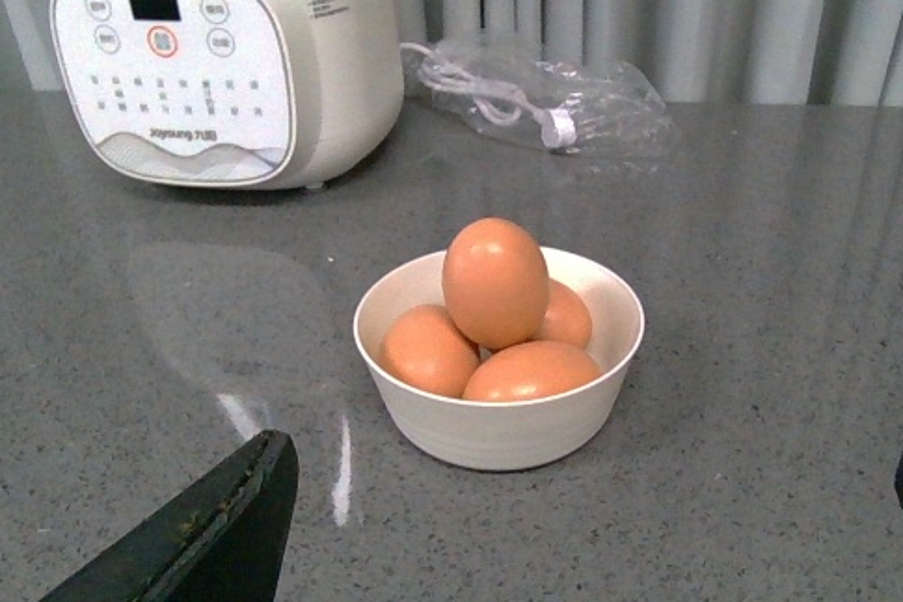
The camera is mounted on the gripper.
<question>hand lined up w/ the egg at [494, 284] to within 40mm?
A. Yes
B. No</question>
<answer>B. No</answer>
<question>The egg at [494, 284] is how far from the camera?
A. 281mm
B. 183mm</question>
<answer>A. 281mm</answer>
